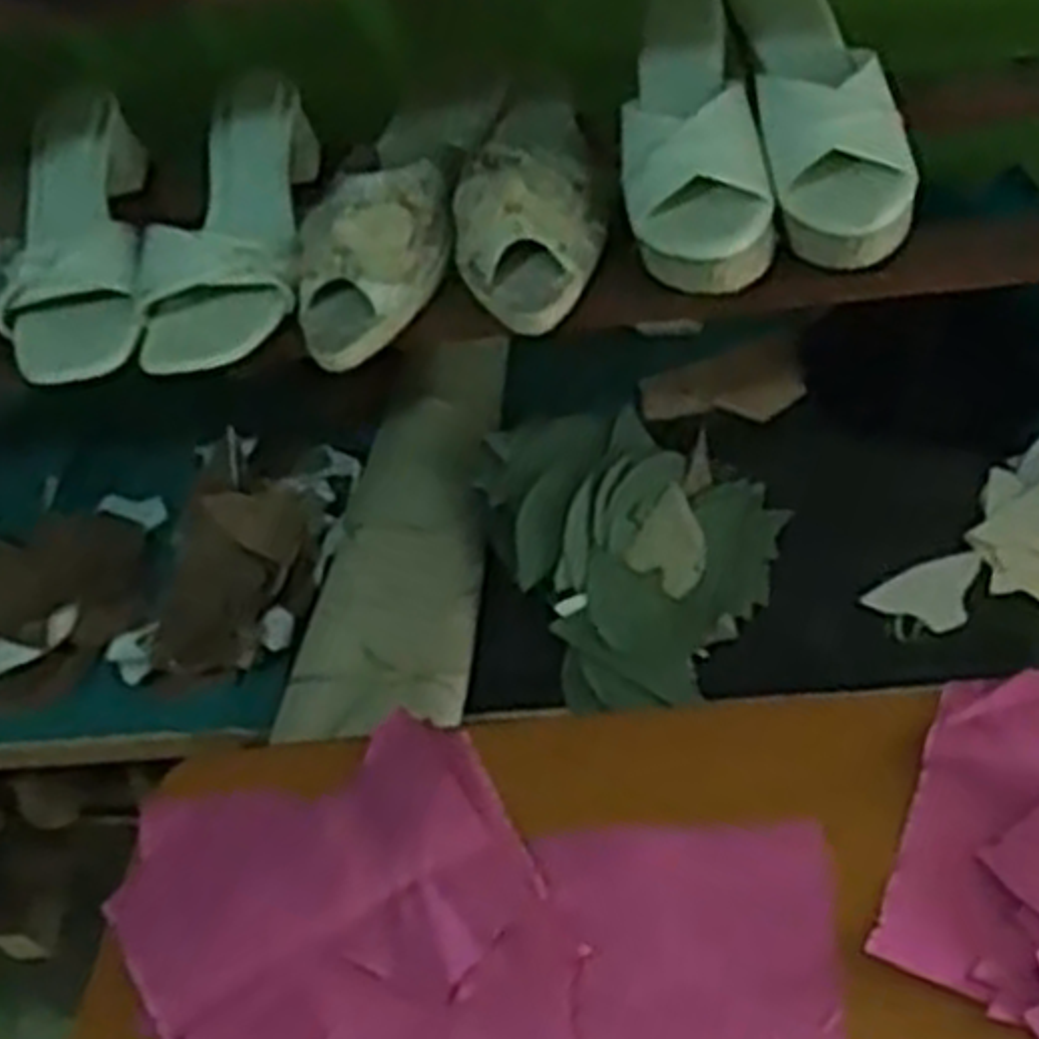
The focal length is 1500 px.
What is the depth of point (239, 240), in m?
0.909
